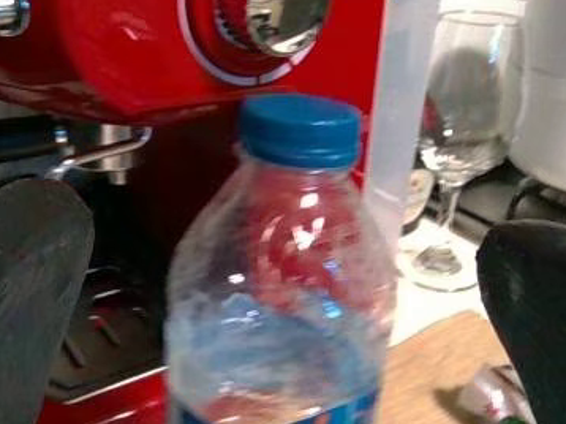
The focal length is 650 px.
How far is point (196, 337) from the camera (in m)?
0.17
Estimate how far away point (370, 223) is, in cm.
17.1
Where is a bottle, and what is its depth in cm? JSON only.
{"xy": [279, 323], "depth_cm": 15.9}
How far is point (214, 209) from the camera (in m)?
0.17
